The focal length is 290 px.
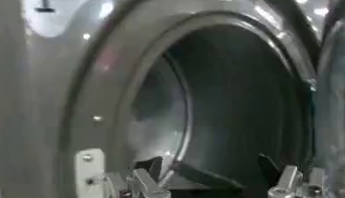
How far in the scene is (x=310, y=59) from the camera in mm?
547

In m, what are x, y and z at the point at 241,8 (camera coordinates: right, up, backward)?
(0.116, 0.152, -0.469)

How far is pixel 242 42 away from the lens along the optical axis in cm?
48.8

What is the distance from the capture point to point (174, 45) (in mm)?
450

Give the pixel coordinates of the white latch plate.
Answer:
[88,184]

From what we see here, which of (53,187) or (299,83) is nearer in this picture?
(53,187)

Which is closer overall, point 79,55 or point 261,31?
point 79,55

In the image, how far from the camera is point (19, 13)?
1.053 ft

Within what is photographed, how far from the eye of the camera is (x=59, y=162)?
13.65 inches

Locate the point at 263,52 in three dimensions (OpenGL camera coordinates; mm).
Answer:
(166, 85, -511)

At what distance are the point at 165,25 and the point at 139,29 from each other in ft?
0.131

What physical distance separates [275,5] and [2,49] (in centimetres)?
42.3

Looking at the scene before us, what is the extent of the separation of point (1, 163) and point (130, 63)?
0.608 feet

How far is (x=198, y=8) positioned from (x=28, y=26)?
8.96 inches

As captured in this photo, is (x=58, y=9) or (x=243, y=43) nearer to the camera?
(x=58, y=9)

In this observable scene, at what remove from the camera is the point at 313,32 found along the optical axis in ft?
1.814

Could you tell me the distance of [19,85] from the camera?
1.076ft

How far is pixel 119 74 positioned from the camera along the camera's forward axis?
1.240ft
